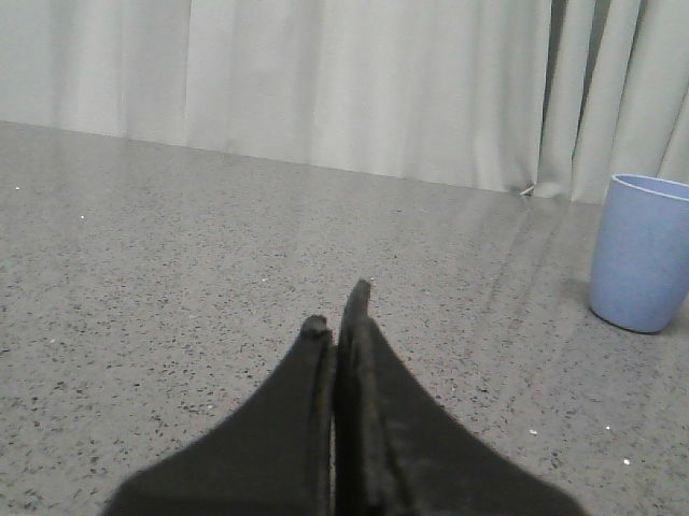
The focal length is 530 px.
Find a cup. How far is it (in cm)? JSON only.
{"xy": [645, 255], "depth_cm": 36.9}
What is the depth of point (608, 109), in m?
0.763
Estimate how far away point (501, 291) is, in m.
0.432
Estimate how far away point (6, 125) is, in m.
0.751
